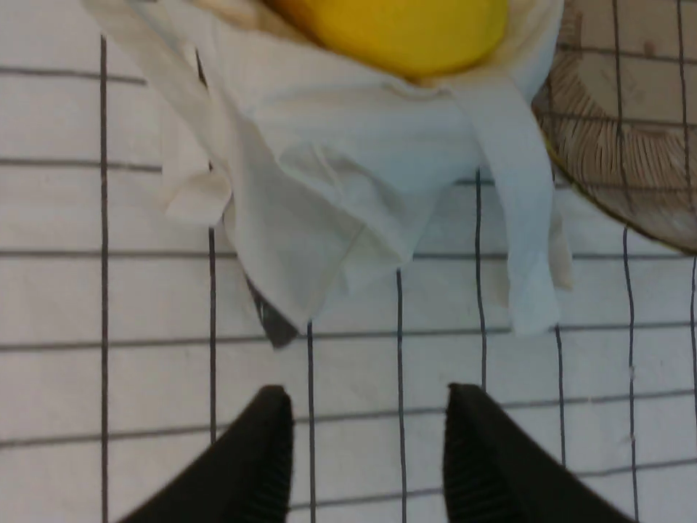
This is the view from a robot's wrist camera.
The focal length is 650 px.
camera depth of pixel (x=372, y=357) ... 33.7 centimetres.
pixel (x=123, y=266) depth from viewpoint ... 30.7 centimetres.
sensor-to-pixel (x=386, y=489) distance ... 33.3 centimetres.
nearer to lens (pixel (x=477, y=253) / pixel (x=459, y=146)) ... Pixel (x=459, y=146).
range to pixel (x=669, y=159) ... 39.8 centimetres.
pixel (x=351, y=339) camera distance ... 33.4 centimetres.
pixel (x=477, y=253) → pixel (x=123, y=266) length ... 18.2 centimetres.
real distance pixel (x=351, y=339) to pixel (x=669, y=159) ... 22.7 centimetres.
